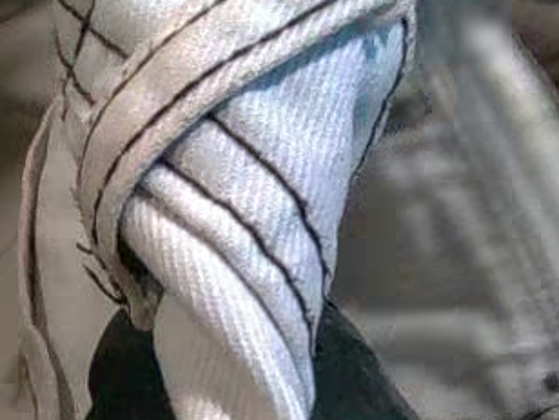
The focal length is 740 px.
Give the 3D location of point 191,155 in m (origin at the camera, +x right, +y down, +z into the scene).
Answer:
(-0.007, -0.005, 0.062)

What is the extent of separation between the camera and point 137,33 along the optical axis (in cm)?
6.9

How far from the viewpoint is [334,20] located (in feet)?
0.218

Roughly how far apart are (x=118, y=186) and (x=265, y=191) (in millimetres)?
13

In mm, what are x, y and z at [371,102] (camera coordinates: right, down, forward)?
(9, -10, 75)

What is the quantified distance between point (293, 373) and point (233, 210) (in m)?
0.014

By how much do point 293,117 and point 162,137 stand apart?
0.012 meters

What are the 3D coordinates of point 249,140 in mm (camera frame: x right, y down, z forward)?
(-3, -6, 63)

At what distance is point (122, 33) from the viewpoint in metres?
0.070

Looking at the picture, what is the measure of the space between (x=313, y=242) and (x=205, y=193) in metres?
0.010

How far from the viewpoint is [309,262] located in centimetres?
6.3

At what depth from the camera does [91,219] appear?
0.066 meters

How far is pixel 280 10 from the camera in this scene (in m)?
0.065

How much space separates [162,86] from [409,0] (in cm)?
2.6

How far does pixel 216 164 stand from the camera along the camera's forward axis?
2.42 inches

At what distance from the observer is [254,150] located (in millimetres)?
63

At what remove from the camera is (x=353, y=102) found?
7.1 centimetres
